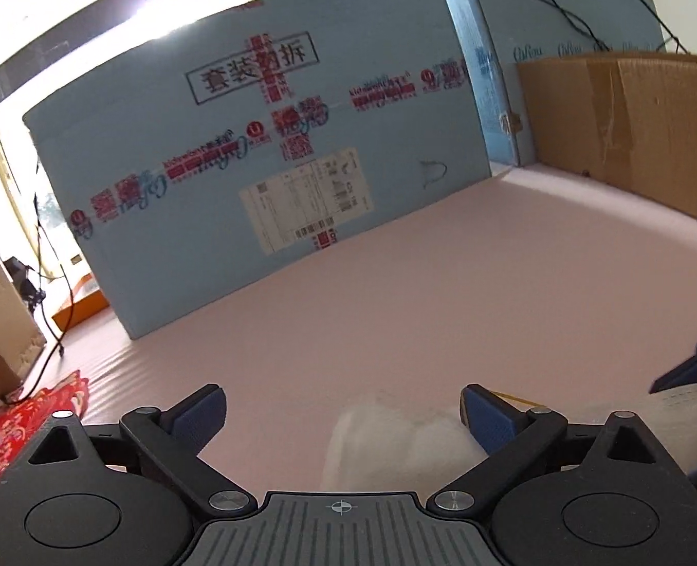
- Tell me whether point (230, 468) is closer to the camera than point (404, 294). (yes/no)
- yes
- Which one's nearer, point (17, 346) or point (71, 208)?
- point (71, 208)
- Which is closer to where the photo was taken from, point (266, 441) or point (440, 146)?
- point (266, 441)
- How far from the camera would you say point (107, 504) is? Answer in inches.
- 1.9 inches
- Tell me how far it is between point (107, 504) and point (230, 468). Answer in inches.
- 6.2 inches
